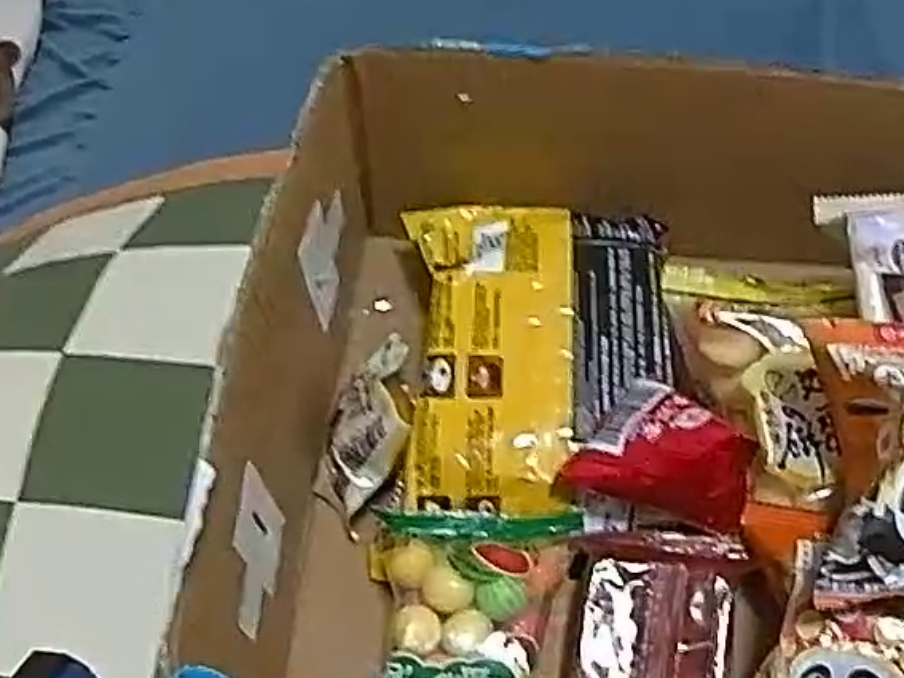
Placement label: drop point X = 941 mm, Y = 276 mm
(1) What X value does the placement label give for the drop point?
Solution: The label gives an X value of 941 mm.
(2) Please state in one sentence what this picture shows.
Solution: The picture shows an open cardboard box containing an assortment of packaged snacks and sweets, set on a surface with a green and white checkered pattern.
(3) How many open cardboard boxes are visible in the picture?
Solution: There is one open cardboard box.
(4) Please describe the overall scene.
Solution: An open cardboard box holds several brightly coloured snack packets, including a yellow and black one, a red one and a clear one containing round pieces. The box rests on a green and white checkered surface. Blue fabric is visible in the background.
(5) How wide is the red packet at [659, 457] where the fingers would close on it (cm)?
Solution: 5.5
